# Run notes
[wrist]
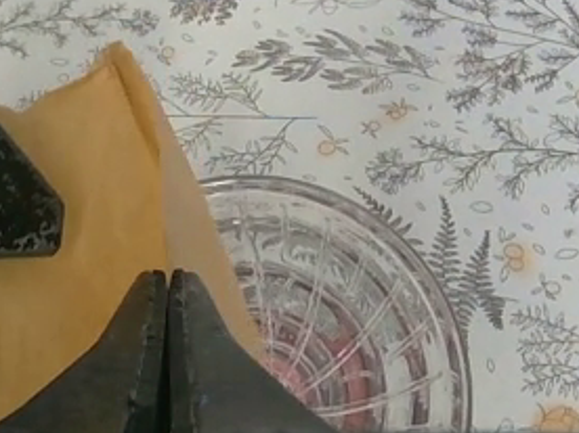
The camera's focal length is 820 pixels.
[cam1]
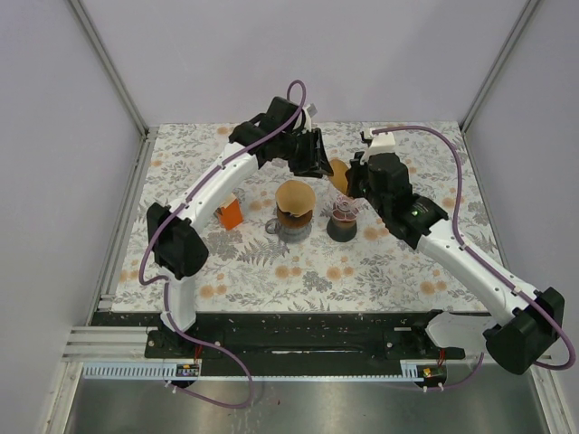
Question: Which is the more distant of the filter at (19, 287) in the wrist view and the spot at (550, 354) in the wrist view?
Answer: The spot at (550, 354) in the wrist view

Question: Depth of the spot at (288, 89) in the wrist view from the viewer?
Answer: About 45 centimeters

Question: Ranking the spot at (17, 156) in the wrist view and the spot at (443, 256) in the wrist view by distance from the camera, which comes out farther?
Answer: The spot at (443, 256) in the wrist view

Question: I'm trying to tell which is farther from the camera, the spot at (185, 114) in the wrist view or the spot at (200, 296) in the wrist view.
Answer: The spot at (185, 114) in the wrist view

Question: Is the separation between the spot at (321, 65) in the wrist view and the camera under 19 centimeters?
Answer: Nope

